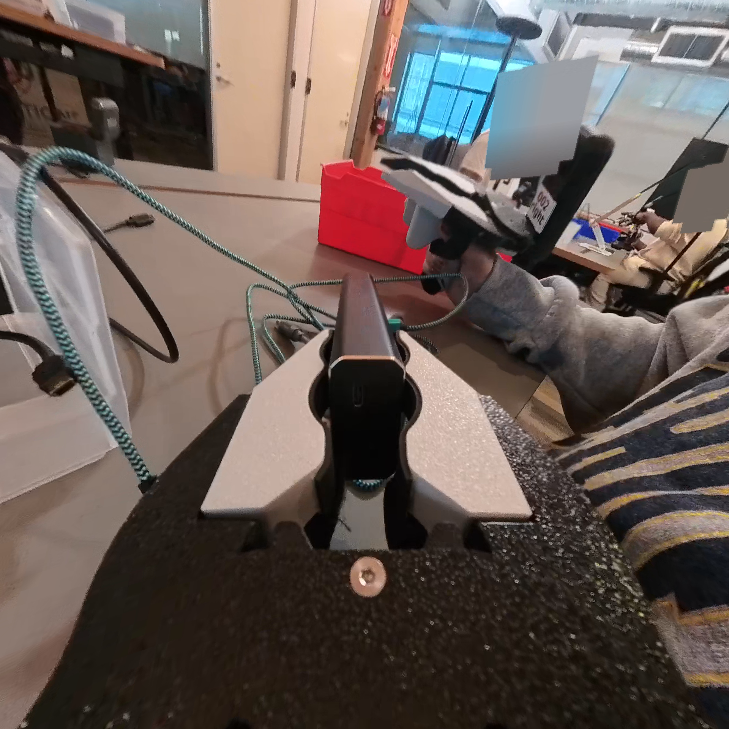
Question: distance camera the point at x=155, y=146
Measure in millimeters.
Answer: 3160

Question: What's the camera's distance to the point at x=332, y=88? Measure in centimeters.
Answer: 409.6

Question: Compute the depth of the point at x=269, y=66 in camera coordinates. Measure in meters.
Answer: 3.463

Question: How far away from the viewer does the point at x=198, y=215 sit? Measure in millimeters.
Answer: 431

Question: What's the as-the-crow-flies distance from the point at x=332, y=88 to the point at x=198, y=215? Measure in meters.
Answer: 5.065

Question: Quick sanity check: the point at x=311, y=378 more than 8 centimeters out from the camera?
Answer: yes

